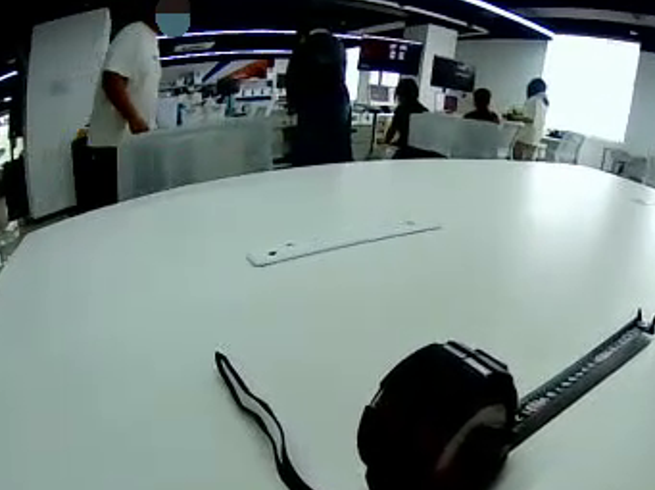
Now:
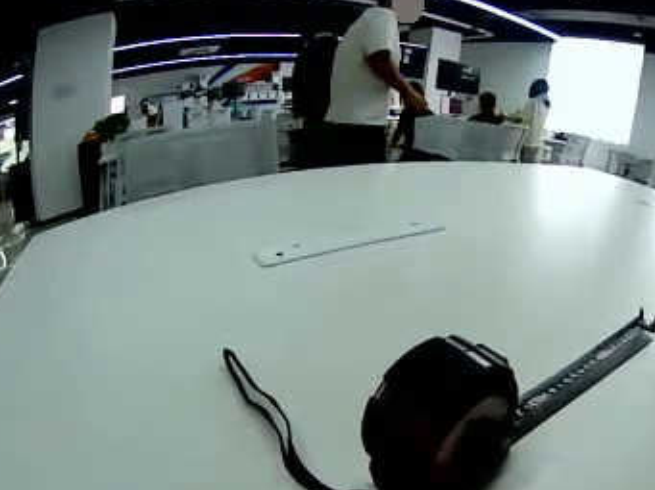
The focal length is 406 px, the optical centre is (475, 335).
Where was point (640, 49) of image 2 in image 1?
[636, 46]
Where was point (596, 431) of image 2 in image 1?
[595, 436]
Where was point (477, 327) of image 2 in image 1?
[474, 331]
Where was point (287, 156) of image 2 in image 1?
[280, 153]
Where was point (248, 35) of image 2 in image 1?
[243, 31]
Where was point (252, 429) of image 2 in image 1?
[246, 434]
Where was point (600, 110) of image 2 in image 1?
[595, 107]
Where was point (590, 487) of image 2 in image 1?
out of view
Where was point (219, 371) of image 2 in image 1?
[212, 375]
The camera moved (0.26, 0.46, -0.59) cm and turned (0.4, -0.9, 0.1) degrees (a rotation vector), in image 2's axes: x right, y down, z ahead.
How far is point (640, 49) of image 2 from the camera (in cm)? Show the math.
Same point in image 1: (636, 46)
Lens distortion: too large to triangulate
Estimated depth: about 451.5 cm
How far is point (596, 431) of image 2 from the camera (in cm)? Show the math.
Same point in image 1: (595, 436)
Lens distortion: too large to triangulate
Estimated depth: about 27.7 cm
